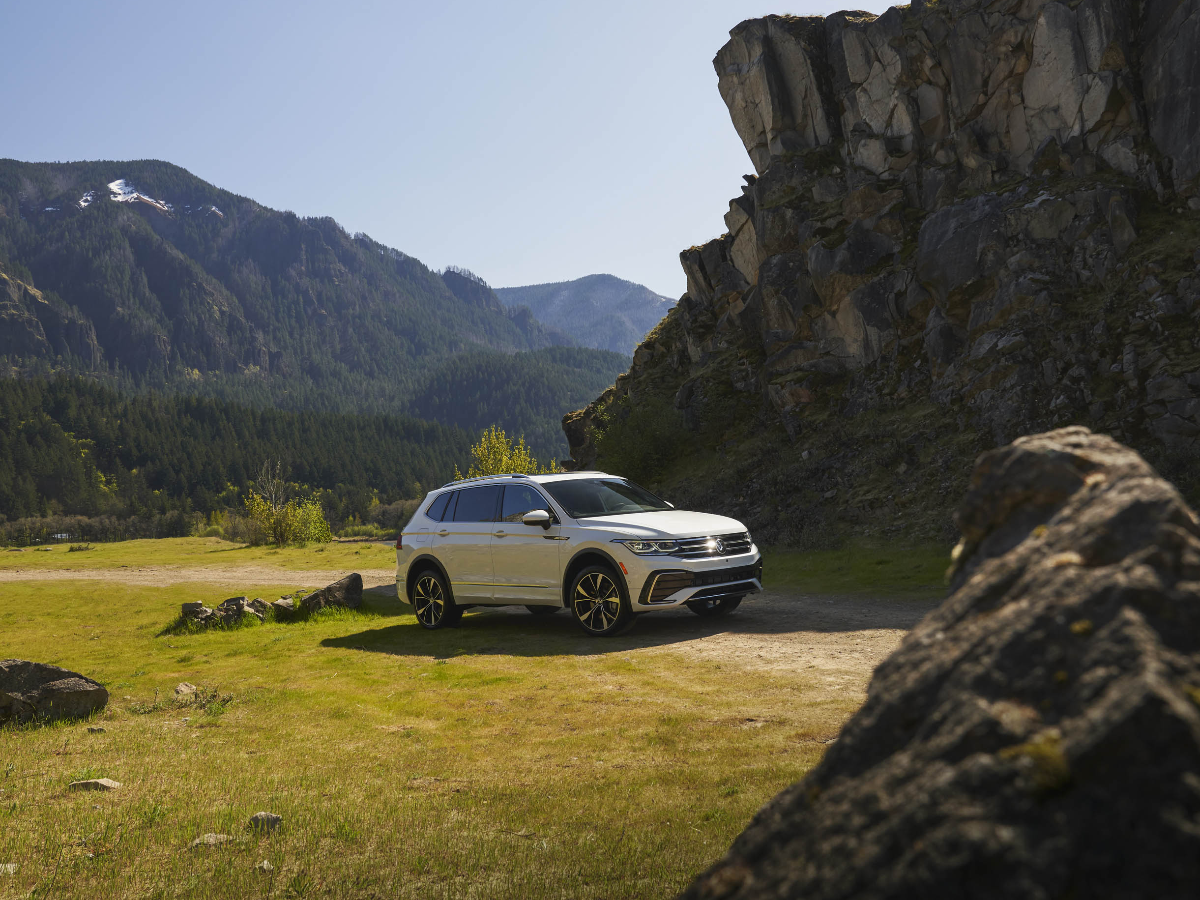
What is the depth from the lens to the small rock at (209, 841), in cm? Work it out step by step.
Edges: (193, 841), (233, 838)
Real span across the line of sight ≈ 20.4 cm
Apparent span = √((233 - 193)² + (841 - 838)²) = 40 px
Focal length ≈ 890 px
Distance = focal length · real span / apparent span = 890 · 20.4 / 40 = 453.9 cm
